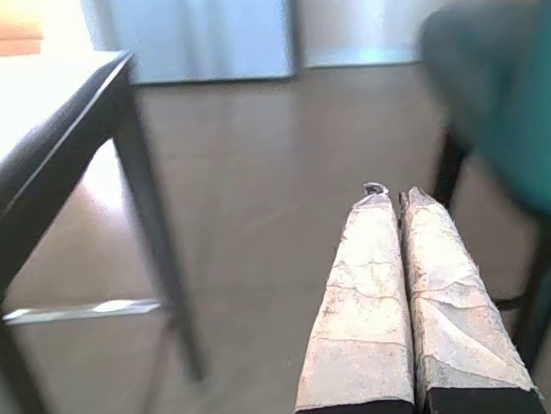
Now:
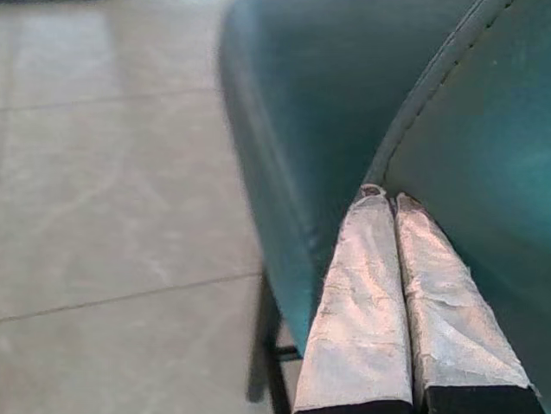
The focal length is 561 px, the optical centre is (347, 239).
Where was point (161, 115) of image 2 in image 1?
[335, 162]
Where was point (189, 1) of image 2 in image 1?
[355, 83]
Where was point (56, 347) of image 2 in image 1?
[254, 313]
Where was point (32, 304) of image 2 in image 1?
[237, 283]
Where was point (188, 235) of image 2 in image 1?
hidden
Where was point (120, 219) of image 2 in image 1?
[303, 232]
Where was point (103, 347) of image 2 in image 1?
[288, 316]
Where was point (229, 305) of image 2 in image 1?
hidden
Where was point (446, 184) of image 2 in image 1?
out of view
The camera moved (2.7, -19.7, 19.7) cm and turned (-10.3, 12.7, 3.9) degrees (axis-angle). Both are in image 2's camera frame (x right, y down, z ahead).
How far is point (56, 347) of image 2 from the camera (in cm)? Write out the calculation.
Same point in image 1: (254, 313)
Lens distortion: small
Corrected for the turn = (254, 313) rotated by (10.3, -12.7, -3.9) degrees = (122, 224)
Parallax in y = 224 - 347 = -123 px
Pixels from centre = 224 - 239 = -15 px
Depth = (focal length × move down - pixels from centre × move ahead) / parallax = (561 × (-19.7) - (-15) × 19.7) / (-123) = (-11051.7 - (-295.5)) / (-123) = -10756.2 / (-123) = 87.4 cm
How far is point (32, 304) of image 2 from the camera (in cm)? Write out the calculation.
Same point in image 1: (237, 283)
Lens distortion: small
Corrected for the turn = (237, 283) rotated by (10.3, -12.7, -3.9) degrees = (99, 193)
Parallax in y = 193 - 304 = -111 px
Pixels from centre = 193 - 239 = -46 px
Depth = (focal length × move down - pixels from centre × move ahead) / parallax = (561 × (-19.7) - (-46) × 19.7) / (-111) = (-11051.7 - (-906.2)) / (-111) = -10145.5 / (-111) = 91.4 cm
